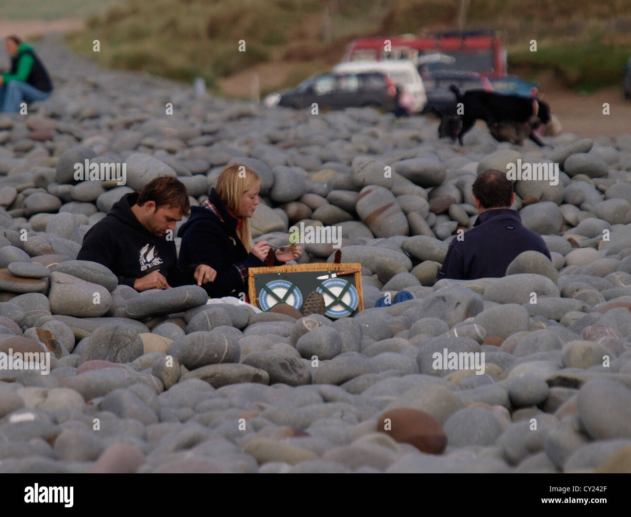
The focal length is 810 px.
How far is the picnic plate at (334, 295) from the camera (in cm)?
503.9
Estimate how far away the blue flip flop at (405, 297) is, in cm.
539.8
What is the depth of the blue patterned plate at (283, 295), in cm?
513.7
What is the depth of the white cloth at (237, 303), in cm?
521.1
